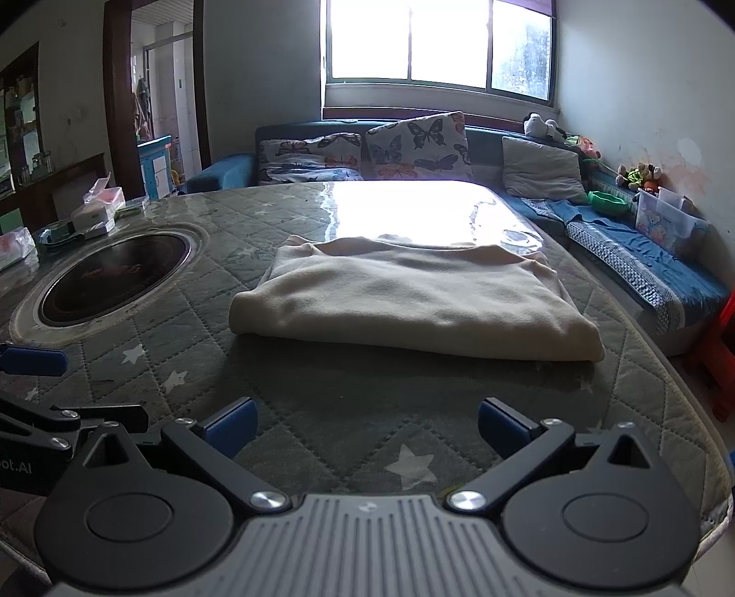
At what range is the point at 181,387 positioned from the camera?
0.645ft

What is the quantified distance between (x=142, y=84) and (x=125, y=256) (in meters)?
4.042

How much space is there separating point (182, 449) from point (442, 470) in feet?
0.422

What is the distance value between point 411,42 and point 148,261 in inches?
114.32

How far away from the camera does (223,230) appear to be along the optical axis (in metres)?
0.436

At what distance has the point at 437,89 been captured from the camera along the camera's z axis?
2277mm

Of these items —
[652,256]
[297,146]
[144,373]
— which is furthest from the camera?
[297,146]

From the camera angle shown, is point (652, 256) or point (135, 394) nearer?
point (135, 394)

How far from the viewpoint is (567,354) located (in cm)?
20.0

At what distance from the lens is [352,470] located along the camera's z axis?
15.8 centimetres

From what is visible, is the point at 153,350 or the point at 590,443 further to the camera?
the point at 153,350

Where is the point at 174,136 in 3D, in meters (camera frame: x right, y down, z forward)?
(-2.477, -2.332, 3.368)

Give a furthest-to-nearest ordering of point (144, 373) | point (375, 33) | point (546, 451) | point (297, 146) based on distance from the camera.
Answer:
point (375, 33), point (297, 146), point (144, 373), point (546, 451)

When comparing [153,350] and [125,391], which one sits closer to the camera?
[125,391]

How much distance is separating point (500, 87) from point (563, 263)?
2.955 m

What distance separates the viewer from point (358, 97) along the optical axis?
7.561ft

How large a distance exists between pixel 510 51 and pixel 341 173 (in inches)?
84.20

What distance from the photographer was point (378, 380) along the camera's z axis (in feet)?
0.682

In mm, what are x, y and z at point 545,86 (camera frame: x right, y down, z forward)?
(1631, -2151, 2274)

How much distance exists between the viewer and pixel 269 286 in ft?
0.767

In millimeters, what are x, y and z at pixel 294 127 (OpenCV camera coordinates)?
(-453, -1178, 1821)

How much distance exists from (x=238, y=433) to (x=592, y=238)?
170.0 cm

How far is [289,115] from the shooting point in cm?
186.3
